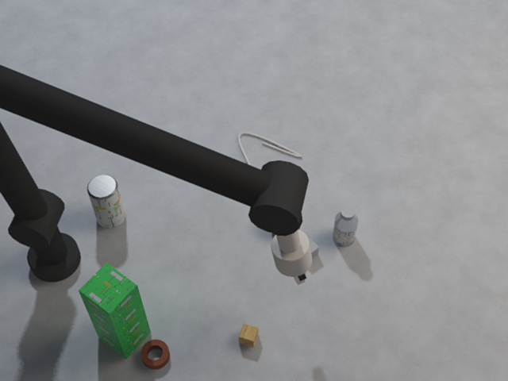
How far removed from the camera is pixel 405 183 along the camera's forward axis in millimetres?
1776

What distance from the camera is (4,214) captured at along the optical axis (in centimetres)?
173.7

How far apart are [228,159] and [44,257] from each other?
0.571m

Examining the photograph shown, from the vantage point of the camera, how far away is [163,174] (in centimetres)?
179.9

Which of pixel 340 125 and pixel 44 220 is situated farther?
pixel 340 125

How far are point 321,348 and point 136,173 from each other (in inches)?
23.85

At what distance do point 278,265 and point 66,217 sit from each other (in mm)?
584

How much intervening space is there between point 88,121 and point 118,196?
482mm

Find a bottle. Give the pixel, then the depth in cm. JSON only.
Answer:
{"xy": [345, 227], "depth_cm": 161.8}

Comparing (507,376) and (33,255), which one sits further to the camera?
(33,255)

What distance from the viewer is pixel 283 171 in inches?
48.85

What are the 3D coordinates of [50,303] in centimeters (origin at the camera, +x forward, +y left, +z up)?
(160.8, 43.0, -23.9)

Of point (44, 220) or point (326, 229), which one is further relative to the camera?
point (326, 229)

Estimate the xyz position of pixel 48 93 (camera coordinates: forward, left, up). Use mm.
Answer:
(1179, 318, 151)

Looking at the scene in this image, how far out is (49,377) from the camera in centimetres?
151.5

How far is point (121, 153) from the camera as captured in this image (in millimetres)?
1210

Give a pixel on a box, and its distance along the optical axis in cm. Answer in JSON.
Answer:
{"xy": [116, 309], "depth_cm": 137.8}

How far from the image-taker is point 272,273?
1644mm

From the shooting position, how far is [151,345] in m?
1.531
